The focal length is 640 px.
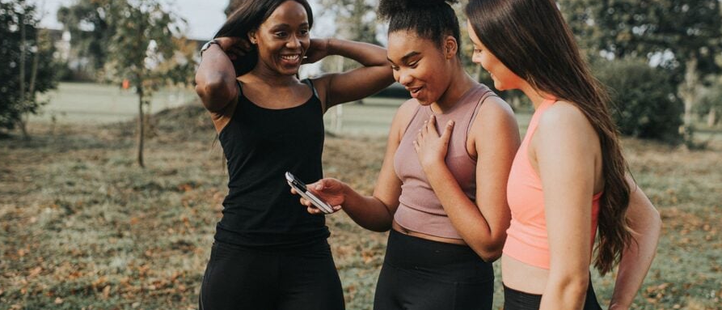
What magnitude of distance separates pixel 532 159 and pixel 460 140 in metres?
0.50

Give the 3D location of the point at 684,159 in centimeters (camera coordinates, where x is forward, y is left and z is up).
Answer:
(1605, -822, -10)

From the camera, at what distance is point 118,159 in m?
11.2

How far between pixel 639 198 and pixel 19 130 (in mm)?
16183

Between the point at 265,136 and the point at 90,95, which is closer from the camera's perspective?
the point at 265,136

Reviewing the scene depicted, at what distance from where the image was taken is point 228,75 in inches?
95.8

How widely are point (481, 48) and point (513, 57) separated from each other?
0.13 meters

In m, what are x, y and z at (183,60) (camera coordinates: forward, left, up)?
(11.43, 3.15, 1.69)

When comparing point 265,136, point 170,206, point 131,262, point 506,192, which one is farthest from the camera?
point 170,206

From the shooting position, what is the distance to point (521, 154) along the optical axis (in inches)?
69.8

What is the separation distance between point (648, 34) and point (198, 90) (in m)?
34.5

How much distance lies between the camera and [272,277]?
2.49 meters

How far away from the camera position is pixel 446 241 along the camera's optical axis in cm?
222

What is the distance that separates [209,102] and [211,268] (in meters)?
0.66

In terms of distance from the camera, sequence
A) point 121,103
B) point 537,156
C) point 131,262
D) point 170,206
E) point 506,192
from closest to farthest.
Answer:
point 537,156 < point 506,192 < point 131,262 < point 170,206 < point 121,103

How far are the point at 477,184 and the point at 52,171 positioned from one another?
975 cm

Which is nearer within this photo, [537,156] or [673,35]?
[537,156]

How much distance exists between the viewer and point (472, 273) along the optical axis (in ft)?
7.26

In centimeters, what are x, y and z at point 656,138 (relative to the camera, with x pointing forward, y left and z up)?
(1879, -880, 48)

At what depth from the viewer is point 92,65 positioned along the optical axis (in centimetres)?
5316

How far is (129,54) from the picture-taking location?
10.3 meters

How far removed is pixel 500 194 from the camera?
2.08m
